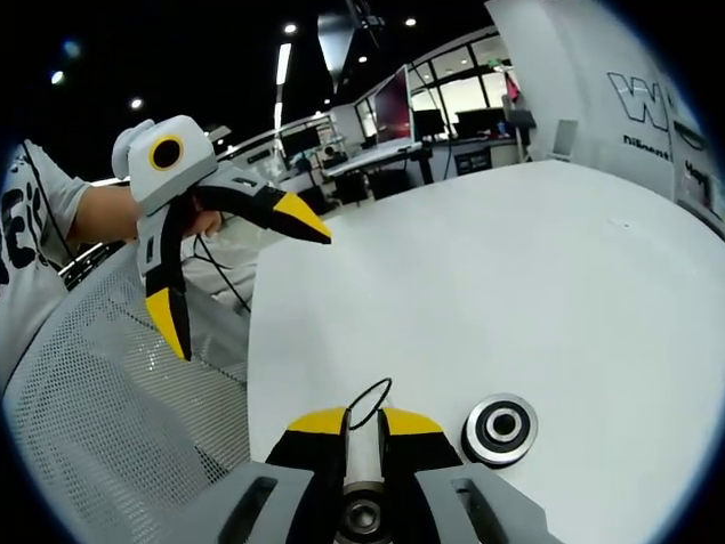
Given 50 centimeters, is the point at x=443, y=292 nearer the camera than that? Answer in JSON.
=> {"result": true}
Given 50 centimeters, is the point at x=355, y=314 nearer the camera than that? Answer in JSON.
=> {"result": true}
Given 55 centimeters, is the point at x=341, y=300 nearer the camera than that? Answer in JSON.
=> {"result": true}
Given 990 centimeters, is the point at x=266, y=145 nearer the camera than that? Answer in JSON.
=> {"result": true}
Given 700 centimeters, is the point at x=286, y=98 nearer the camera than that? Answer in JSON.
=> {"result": true}
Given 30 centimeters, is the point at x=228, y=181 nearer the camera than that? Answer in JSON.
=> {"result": true}
